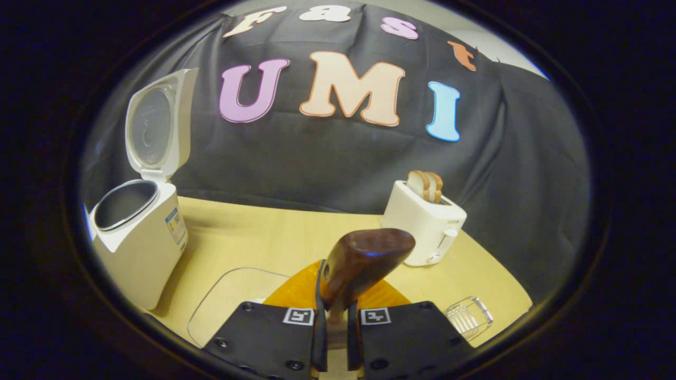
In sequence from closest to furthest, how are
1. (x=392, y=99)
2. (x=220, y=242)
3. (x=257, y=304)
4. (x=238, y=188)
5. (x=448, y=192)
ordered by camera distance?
(x=257, y=304), (x=220, y=242), (x=392, y=99), (x=238, y=188), (x=448, y=192)

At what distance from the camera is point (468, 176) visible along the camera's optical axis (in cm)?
60.9

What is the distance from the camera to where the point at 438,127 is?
1.788 ft

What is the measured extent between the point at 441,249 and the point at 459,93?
0.773 meters

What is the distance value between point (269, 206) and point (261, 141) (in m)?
0.279

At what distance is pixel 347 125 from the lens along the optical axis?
530 mm

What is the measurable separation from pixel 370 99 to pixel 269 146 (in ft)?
1.311

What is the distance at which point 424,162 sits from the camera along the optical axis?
23.34 inches

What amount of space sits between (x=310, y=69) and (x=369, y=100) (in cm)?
24.2

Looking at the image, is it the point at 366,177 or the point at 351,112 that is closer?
the point at 351,112

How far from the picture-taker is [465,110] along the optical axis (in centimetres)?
51.0

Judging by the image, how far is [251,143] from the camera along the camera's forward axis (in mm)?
495

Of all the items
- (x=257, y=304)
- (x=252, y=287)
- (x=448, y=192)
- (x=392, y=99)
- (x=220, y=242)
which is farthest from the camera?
(x=448, y=192)

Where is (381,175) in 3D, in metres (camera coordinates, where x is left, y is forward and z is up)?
(-0.164, 0.619, 0.083)

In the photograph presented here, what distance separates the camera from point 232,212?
42.8 centimetres

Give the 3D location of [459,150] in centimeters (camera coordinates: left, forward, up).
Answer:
(-52.2, 56.5, 21.7)

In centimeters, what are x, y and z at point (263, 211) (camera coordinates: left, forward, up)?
(22.5, 47.2, -5.6)

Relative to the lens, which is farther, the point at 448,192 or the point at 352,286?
the point at 448,192

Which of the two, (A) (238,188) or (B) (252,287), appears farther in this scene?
(A) (238,188)

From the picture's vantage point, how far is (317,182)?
23.82 inches

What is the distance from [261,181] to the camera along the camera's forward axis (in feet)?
1.853

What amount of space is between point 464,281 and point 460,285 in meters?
0.024

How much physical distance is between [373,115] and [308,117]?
22.7cm
